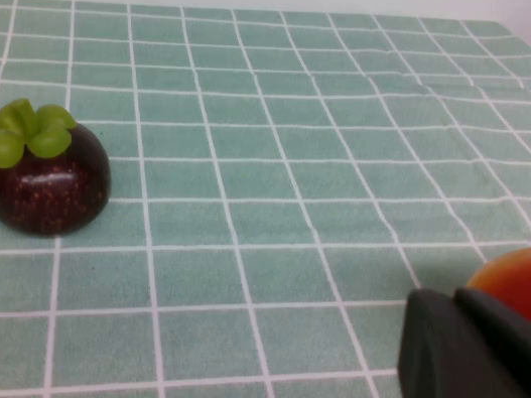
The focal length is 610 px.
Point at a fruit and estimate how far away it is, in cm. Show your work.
Location: (45, 165)
Edges: (45, 106), (45, 234)
Size in the image = 234 - 106 = 128 px
True size ≈ 6.9 cm
Depth = focal length × true size / size in the image = 610 × 6.9 / 128 = 32.9 cm
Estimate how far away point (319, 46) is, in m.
0.558
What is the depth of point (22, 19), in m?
0.523
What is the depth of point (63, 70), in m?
0.473
